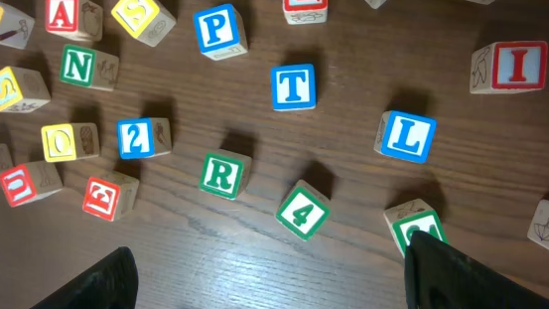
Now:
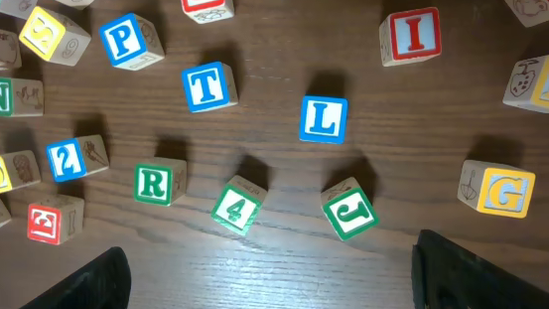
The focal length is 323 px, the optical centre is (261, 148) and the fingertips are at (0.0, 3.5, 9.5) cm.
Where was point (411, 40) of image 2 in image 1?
[513, 71]
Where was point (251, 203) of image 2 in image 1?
[320, 209]
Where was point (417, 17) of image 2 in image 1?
[524, 49]
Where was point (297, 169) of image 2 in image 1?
[364, 182]
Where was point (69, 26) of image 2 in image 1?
[161, 7]
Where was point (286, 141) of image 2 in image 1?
[357, 153]
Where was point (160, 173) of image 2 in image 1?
[230, 166]
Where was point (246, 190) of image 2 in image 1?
[315, 196]
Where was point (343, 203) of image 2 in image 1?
[414, 223]
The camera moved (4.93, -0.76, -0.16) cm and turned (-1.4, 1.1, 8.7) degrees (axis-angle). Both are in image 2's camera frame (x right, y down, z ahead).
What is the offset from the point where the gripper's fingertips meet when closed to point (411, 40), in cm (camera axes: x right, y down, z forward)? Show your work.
Match in image 1: (513, 71)
Lens distortion: small
Corrected for the turn = (513, 71) rotated by (1.4, -1.1, -8.7) degrees = (490, 27)
Shift in x = 490 - 411 = 79 px
Pixels from centre = 490 - 261 = 229 px
Depth = (focal length * move right - pixels from centre * move ahead) / shift = (323 * 4.93 - 229 * (-0.16)) / 79 = (1592.39 - (-36.64)) / 79 = 1629.03 / 79 = 20.6 cm
Right of the camera = (x - centre x) * depth / focal length = (411 - 261) * 20.6 / 323 = 9.6 cm
Down from the camera = (y - centre y) * depth / focal length = (40 - 148) * 20.6 / 323 = -6.9 cm
From the fingertips = (right, down, depth) - fingertips = (9.6, -6.9, 20.6) - (0.0, 3.5, 9.5) = (9.6, -10.4, 11.1) cm
If I closed now, would that point be between the fingertips? no
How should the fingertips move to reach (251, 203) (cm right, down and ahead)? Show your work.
Match in image 1: (320, 209)
Lens distortion: small
Corrected for the turn = (320, 209) rotated by (1.4, -1.1, -8.7) degrees = (321, 192)
Shift in x = 321 - 251 = 70 px
Pixels from centre = 321 - 261 = 60 px
Depth = (focal length * move right - pixels from centre * move ahead) / shift = (323 * 4.93 - 60 * (-0.16)) / 70 = (1592.39 - (-9.6)) / 70 = 1601.99 / 70 = 22.9 cm
Right of the camera = (x - centre x) * depth / focal length = (251 - 261) * 22.9 / 323 = -0.7 cm
Down from the camera = (y - centre y) * depth / focal length = (203 - 148) * 22.9 / 323 = 3.9 cm
From the fingertips = (right, down, depth) - fingertips = (-0.7, 3.9, 22.9) - (0.0, 3.5, 9.5) = (-0.7, 0.4, 13.4) cm
If I closed now, would that point be between the fingertips? no
